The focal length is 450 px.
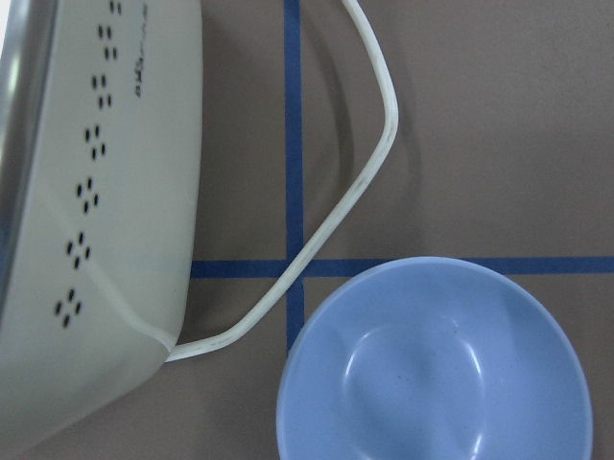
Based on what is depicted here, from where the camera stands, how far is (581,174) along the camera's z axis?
0.261 m

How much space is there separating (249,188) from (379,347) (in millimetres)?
112

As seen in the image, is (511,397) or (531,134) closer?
(511,397)

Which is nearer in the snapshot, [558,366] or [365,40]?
[558,366]

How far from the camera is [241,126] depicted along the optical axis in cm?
25.7

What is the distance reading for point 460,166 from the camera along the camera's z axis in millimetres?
259

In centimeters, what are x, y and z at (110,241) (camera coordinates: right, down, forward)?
(-5.6, 0.3, 12.7)

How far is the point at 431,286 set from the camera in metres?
0.212

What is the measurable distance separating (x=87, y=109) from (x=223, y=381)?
0.168m

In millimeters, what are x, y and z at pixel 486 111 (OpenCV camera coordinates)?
(107, -72, 265)

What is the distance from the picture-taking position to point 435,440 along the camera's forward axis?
9.10 inches

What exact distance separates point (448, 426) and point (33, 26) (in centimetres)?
24.0

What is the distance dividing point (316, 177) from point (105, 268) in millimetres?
149

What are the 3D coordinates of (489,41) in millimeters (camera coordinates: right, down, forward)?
(112, -116, 272)

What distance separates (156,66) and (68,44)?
0.061 metres

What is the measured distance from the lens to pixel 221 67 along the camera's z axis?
26.2 cm

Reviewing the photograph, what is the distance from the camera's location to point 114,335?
13.5 centimetres

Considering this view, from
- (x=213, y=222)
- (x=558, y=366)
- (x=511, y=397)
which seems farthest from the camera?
(x=213, y=222)

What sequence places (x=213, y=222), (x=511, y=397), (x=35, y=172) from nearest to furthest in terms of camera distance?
1. (x=35, y=172)
2. (x=511, y=397)
3. (x=213, y=222)

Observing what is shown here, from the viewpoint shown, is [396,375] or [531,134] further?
[531,134]

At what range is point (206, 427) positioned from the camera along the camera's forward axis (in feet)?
0.762

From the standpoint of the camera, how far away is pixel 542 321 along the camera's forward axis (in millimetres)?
197

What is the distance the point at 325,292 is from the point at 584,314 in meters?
0.146
